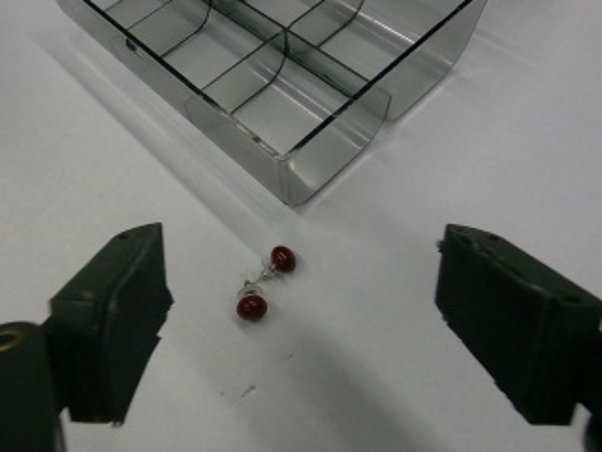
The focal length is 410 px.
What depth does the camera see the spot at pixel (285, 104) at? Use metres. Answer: 0.200 m
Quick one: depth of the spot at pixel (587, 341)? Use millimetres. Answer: 69 mm
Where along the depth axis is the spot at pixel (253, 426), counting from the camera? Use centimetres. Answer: 14.0 cm
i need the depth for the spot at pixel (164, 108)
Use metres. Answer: 0.204 m
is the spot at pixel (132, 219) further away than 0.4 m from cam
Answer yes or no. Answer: no
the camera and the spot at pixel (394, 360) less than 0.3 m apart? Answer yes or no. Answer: yes
